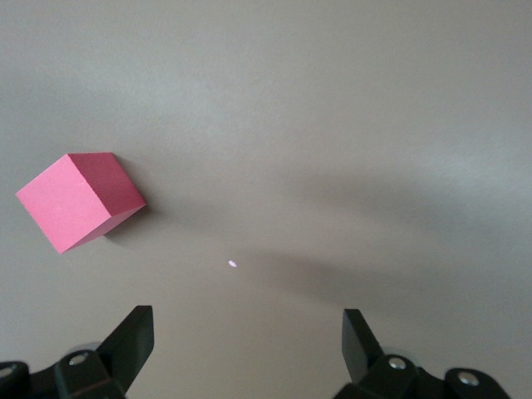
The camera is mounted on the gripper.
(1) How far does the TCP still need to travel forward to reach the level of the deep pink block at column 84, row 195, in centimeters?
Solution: Approximately 9.4 cm.
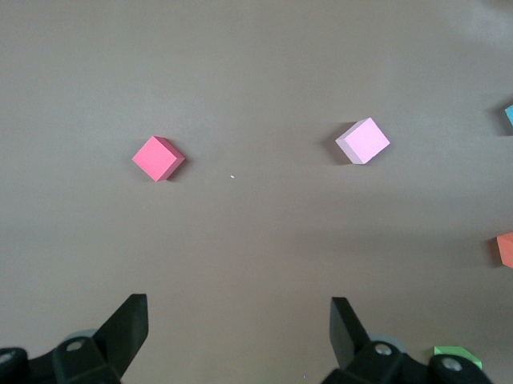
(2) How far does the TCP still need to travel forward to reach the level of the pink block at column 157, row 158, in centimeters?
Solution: Approximately 40.4 cm.
